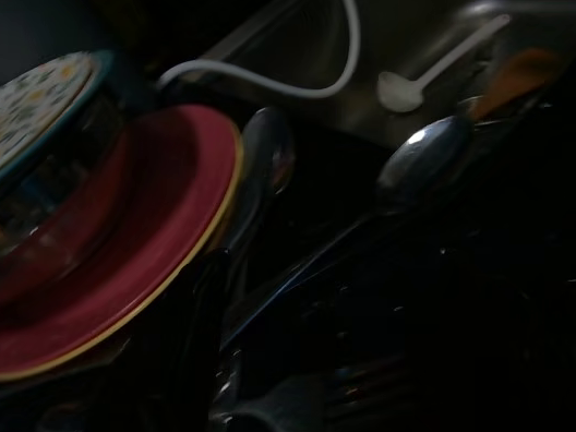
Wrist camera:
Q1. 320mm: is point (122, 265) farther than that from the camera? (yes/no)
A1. no

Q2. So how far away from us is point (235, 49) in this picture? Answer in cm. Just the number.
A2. 51.1

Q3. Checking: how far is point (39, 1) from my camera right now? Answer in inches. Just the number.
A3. 12.3

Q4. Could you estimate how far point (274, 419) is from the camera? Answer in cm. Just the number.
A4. 16.5

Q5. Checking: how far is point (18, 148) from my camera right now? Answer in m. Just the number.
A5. 0.194

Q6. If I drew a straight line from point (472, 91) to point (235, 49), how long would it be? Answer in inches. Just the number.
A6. 13.3

